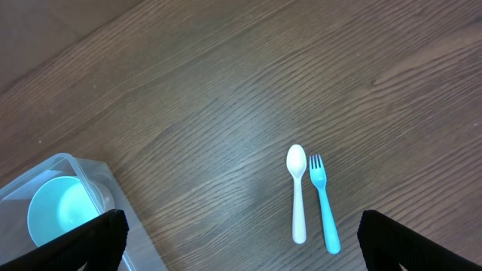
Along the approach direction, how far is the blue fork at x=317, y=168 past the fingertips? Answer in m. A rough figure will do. around 0.27 metres
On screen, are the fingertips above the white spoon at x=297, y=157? no
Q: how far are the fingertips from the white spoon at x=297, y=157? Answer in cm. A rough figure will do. around 32 centimetres
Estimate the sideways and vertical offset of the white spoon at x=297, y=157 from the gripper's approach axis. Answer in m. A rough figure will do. right: 0.09 metres; down: 0.13 metres
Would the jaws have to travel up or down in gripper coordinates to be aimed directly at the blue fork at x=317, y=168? down
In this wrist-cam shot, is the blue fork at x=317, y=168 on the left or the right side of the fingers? right
